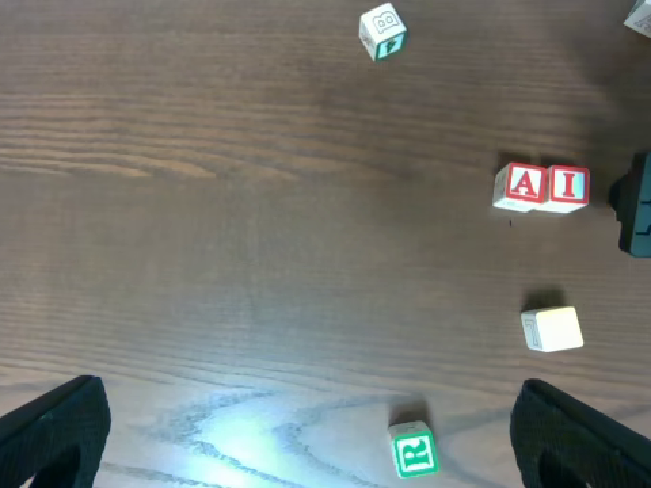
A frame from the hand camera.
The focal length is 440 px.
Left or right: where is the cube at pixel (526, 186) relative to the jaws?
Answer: right
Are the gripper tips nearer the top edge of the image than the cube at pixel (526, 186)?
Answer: no
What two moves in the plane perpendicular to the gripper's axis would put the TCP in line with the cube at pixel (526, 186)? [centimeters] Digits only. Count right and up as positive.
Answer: [17.3, -3.9]
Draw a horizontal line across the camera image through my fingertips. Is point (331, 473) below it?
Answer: yes
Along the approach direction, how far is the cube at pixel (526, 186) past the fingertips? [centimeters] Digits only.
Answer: 25.8
